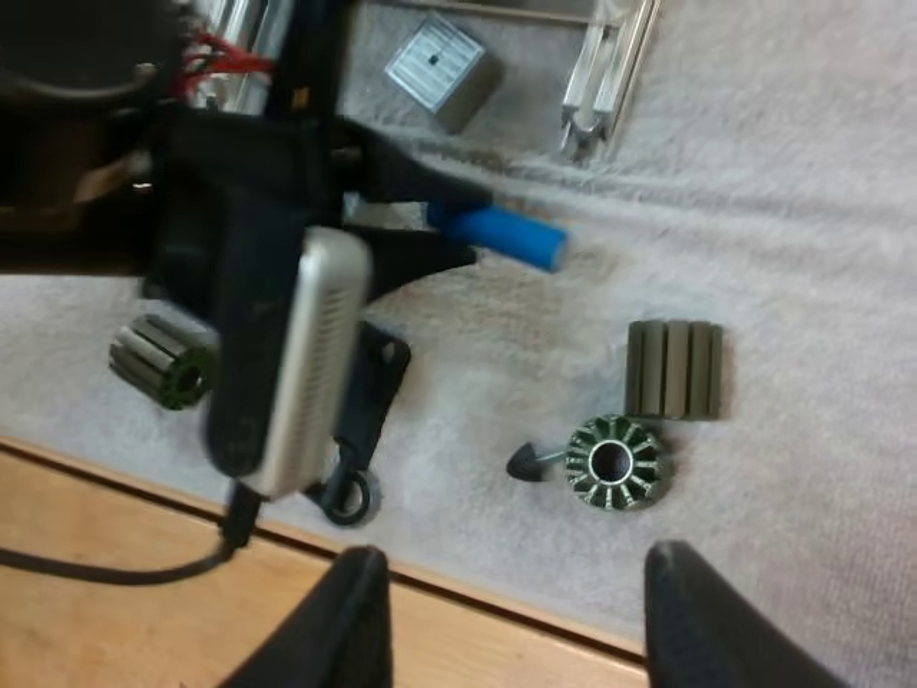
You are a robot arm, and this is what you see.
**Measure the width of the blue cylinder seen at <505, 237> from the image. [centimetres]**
1.7

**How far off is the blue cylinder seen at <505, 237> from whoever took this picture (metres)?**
0.361

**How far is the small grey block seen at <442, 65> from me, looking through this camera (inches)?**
17.0

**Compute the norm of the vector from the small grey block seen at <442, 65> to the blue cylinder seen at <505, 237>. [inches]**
4.8

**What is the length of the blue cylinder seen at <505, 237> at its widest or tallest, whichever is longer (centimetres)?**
6.2

